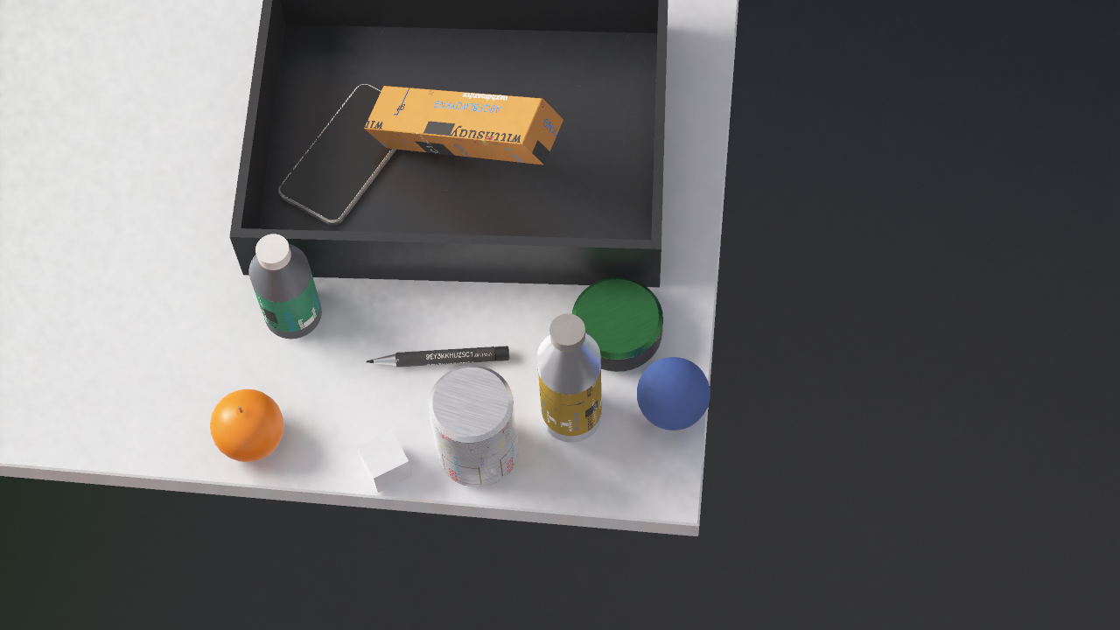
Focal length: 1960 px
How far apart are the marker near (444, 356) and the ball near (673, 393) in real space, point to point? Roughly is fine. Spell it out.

twenty-two centimetres

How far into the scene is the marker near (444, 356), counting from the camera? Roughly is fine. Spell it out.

one hundred eighty-two centimetres

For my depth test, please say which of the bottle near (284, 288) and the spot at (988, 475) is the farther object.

the spot at (988, 475)

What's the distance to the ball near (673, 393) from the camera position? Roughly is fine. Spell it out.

one hundred seventy-five centimetres

